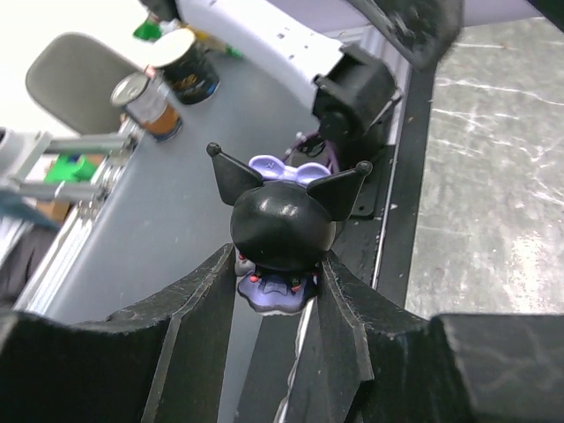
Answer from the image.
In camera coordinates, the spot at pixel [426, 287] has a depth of 368 mm.
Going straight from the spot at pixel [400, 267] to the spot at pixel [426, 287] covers 36 mm.
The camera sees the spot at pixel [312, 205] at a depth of 116 mm.
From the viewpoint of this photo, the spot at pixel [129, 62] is 1439 mm away.
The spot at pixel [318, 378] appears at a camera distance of 358 mm.
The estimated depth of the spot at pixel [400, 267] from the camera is 390 mm.
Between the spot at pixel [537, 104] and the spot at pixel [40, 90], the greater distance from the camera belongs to the spot at pixel [40, 90].
